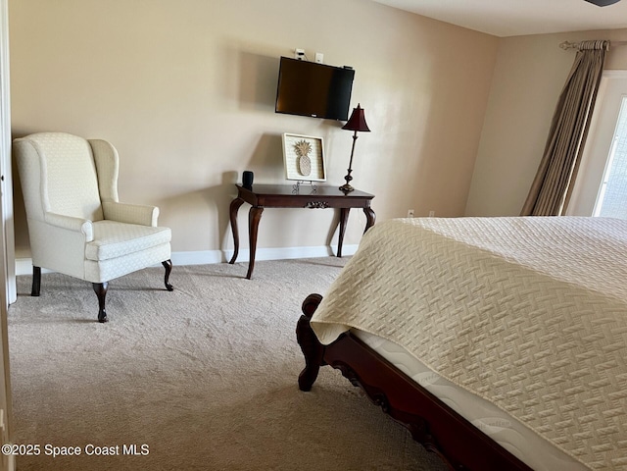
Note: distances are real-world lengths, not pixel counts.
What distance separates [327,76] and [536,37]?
2187 millimetres

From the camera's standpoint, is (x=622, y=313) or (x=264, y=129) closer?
(x=622, y=313)

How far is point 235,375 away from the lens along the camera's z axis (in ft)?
7.75

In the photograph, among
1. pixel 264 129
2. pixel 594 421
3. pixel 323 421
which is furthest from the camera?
pixel 264 129

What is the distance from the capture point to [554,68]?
4.34m

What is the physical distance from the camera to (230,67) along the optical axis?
3.64 m

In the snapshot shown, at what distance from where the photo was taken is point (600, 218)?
108 inches

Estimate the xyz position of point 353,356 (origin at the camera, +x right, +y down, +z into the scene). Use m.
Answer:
(0.17, 0.52, 1.98)

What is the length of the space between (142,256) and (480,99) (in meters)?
3.82

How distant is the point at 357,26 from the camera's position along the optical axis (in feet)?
13.3

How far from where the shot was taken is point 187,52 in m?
3.46

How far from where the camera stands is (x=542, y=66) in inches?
175

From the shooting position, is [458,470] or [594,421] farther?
[458,470]

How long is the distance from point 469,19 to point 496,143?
1311mm

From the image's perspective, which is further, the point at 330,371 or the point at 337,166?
the point at 337,166

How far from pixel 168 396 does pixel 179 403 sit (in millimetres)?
76

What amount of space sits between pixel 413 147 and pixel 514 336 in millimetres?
3533

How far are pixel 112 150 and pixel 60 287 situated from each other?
100 cm

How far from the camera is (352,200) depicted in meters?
3.92

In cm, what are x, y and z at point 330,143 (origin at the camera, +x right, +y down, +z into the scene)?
(16, -84, 425)

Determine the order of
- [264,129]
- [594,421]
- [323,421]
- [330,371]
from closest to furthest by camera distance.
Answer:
[594,421] < [323,421] < [330,371] < [264,129]

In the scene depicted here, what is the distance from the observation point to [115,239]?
2764 millimetres

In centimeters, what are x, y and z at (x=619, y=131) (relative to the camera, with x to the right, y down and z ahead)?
(263, -89, 396)
